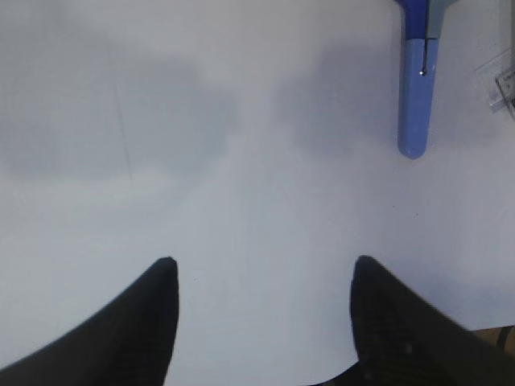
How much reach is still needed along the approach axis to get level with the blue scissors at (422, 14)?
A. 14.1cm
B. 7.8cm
A.
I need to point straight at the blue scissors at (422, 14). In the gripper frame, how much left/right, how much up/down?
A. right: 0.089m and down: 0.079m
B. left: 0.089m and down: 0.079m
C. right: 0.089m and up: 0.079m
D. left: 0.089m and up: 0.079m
C.
